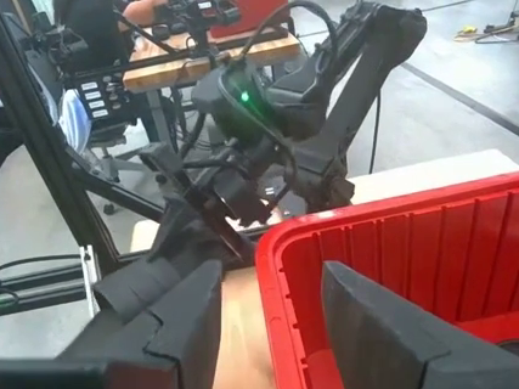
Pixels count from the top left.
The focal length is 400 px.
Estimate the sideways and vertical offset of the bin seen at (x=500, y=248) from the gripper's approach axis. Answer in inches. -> It's 10.5 in right and 4.8 in down in the gripper's frame.
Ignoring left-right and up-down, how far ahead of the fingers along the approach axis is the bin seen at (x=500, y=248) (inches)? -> Still 11.2 in.
